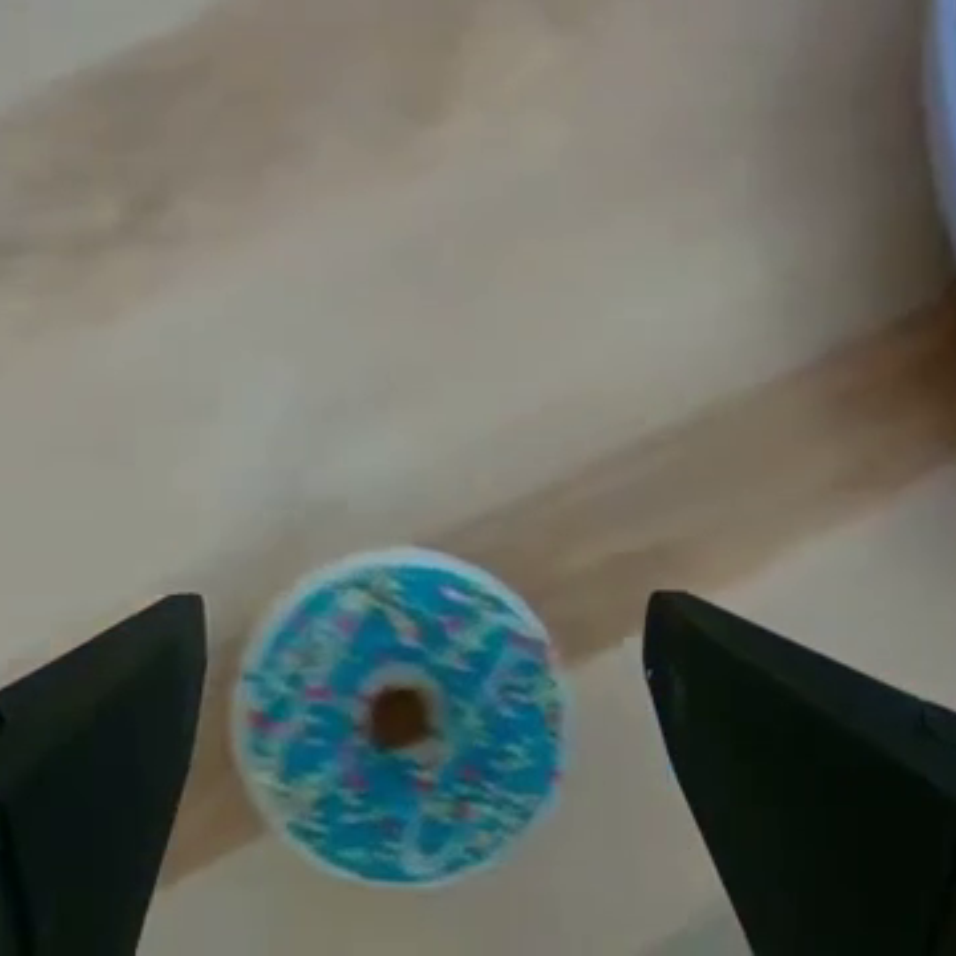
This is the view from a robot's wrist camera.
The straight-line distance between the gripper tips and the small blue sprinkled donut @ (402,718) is 1 cm.
